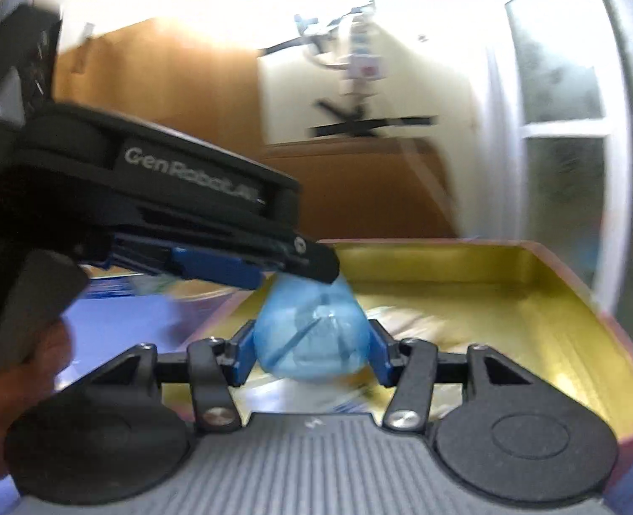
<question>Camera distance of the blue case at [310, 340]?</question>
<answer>11.8 centimeters.</answer>
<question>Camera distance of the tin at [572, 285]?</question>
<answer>22.1 centimeters.</answer>
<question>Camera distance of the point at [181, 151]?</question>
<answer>6.9 centimeters.</answer>
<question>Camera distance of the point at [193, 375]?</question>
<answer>7.3 centimeters.</answer>
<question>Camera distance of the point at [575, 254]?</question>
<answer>37.4 centimeters.</answer>
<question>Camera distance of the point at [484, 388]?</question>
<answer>6.4 centimeters.</answer>
